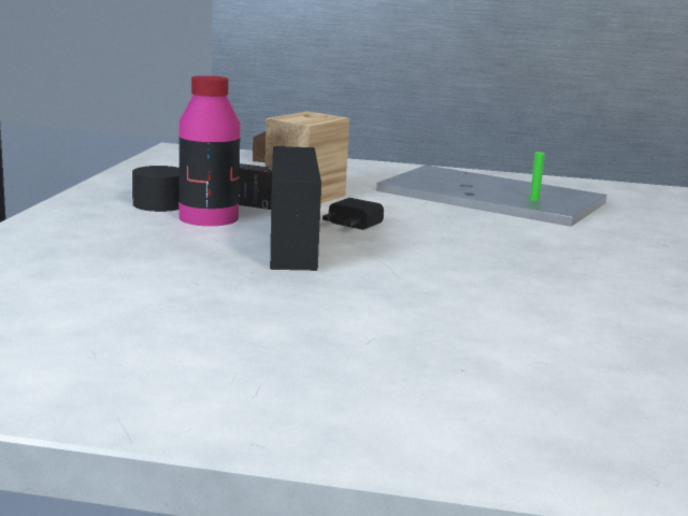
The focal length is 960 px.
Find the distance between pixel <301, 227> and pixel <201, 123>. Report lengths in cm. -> 14.8
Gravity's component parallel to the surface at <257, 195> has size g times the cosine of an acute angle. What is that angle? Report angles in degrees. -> 0
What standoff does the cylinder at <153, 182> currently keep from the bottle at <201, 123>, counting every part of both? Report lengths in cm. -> 1.2
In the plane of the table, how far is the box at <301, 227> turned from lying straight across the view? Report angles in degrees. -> 86
